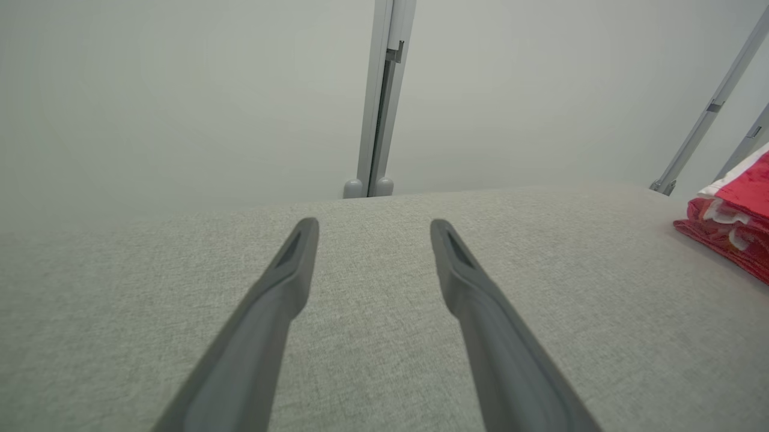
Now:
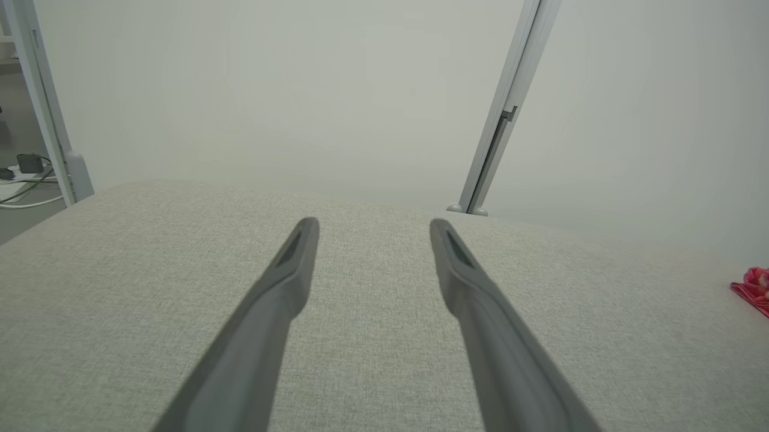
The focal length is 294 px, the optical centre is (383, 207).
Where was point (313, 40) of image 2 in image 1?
out of view
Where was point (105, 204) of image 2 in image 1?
out of view
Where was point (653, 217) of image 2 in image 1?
[557, 154]
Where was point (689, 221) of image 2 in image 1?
[587, 151]
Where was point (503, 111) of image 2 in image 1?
[388, 50]
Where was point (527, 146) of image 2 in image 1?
[424, 93]
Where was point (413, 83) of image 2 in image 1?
[251, 14]
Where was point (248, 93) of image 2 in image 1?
out of view
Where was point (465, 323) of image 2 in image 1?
on the gripper
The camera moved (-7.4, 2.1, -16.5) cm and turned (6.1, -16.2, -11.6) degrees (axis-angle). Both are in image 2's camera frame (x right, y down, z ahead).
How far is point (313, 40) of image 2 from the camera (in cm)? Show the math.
Same point in image 1: out of view, so can't triangulate
Depth by eye ≈ 58.9 cm
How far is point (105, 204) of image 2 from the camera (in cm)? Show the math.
Same point in image 1: out of view, so can't triangulate
Depth by eye ≈ 34.9 cm
